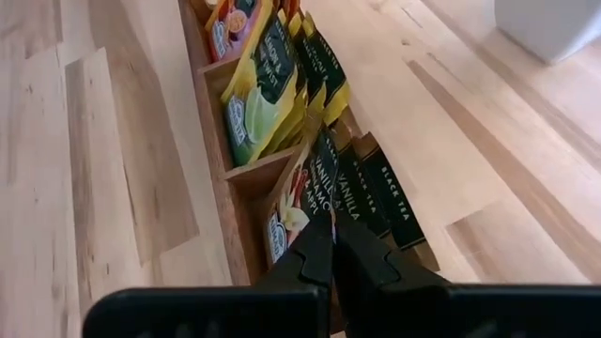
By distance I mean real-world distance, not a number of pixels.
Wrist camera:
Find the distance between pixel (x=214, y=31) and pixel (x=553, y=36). about 21.7 cm
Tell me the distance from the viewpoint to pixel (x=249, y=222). about 15.6 cm
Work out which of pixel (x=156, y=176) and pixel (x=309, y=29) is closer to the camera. pixel (x=309, y=29)
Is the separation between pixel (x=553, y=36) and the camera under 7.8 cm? no
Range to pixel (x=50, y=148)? about 25.5 cm
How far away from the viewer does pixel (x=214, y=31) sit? about 21.8 cm
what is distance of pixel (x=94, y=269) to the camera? about 19.9 cm
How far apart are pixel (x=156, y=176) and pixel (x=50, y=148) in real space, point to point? about 11.5 cm
